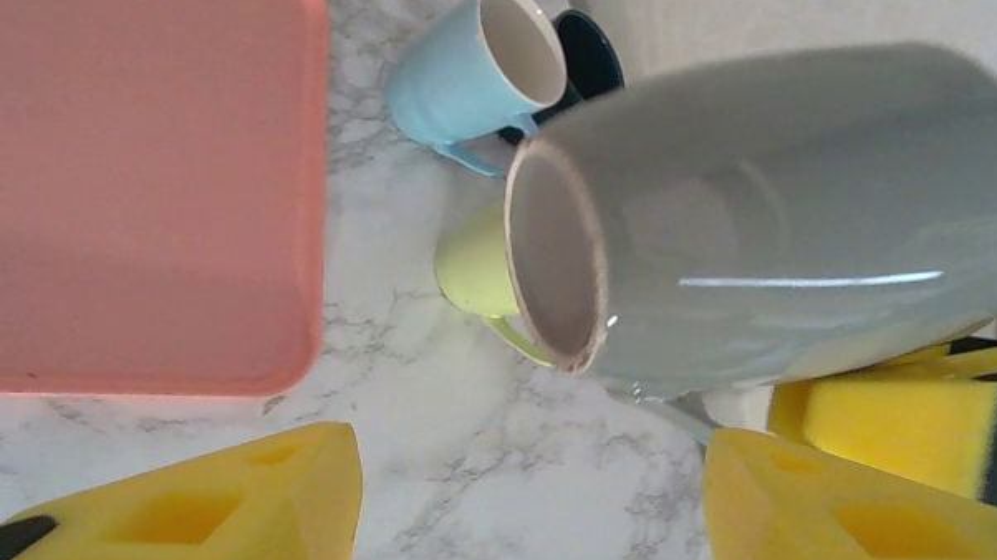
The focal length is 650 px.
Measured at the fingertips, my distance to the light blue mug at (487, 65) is 314 mm.
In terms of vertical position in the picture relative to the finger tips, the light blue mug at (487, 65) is further up.
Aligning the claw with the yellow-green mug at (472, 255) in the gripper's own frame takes 41 mm to the left and 128 mm down.
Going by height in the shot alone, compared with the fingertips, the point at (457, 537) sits lower.
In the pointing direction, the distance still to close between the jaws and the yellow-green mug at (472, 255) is 288 mm.
